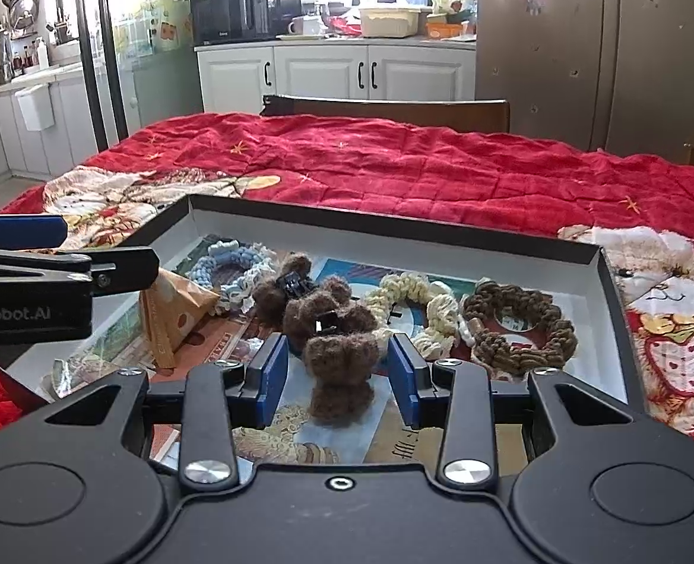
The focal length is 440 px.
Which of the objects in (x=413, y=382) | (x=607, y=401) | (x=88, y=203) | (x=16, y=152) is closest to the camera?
(x=607, y=401)

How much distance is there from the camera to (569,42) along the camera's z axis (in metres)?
1.052

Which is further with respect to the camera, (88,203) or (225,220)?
(88,203)

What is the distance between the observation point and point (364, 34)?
5.459ft

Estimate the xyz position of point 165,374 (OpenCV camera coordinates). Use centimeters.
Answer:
(-10.0, 5.3, 22.8)

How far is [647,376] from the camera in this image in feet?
0.692

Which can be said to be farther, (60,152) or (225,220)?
(60,152)

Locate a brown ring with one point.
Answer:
(520, 330)

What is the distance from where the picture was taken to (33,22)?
2.561m

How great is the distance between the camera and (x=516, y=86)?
119.3cm

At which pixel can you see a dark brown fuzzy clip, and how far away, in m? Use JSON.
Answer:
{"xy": [335, 355], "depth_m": 0.187}

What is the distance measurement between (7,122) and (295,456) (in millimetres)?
3725

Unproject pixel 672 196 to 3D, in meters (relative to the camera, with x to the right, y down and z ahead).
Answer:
(0.367, -0.085, 0.393)

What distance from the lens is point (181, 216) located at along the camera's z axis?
1.110 feet

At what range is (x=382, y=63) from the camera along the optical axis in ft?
5.366

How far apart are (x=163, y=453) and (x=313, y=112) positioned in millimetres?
713

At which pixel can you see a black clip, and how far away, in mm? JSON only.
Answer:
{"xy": [295, 284], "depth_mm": 252}

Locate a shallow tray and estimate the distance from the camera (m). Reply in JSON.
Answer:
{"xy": [613, 290], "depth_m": 0.225}

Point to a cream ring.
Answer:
[417,304]

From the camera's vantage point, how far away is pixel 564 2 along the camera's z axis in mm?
988

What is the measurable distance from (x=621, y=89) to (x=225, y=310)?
1341 mm

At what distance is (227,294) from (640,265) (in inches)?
12.27
